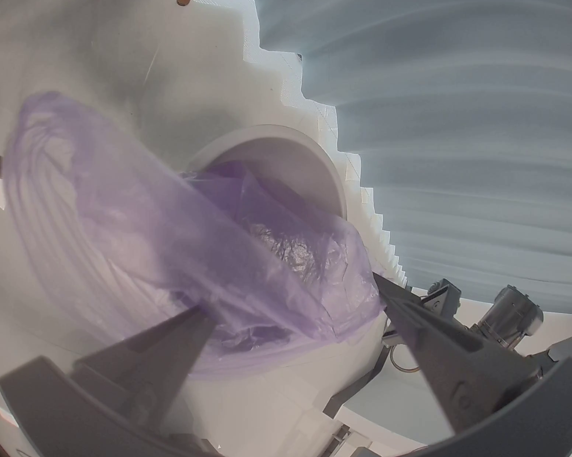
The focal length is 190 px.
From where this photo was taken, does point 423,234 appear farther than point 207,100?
Yes

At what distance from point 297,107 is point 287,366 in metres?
0.872

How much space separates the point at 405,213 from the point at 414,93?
21.08 inches

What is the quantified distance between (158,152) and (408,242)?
1167mm

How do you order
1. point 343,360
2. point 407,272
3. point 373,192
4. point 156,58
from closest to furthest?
point 156,58, point 373,192, point 343,360, point 407,272

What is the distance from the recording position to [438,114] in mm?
312

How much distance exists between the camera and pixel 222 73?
0.314 metres

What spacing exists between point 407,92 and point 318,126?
0.956 feet

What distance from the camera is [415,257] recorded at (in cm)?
109.4

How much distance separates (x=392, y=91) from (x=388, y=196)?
0.460m

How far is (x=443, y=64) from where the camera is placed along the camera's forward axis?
19.0 centimetres

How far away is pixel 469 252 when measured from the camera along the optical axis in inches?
27.88

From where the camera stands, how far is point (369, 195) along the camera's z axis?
818 millimetres

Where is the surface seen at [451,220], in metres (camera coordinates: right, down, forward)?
(0.664, -0.017, 0.609)

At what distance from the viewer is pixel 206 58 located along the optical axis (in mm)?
281

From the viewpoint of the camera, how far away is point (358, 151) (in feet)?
1.704

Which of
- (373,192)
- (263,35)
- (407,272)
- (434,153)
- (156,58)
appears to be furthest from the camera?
(407,272)

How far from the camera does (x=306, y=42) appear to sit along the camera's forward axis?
312 mm

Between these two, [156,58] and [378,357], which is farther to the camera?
[378,357]

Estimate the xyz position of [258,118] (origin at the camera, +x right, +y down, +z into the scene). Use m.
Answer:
(-0.069, -0.256, 0.405)

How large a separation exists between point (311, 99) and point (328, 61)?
5.04 inches

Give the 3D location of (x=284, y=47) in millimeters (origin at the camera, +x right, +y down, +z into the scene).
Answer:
(-12, -420, 331)
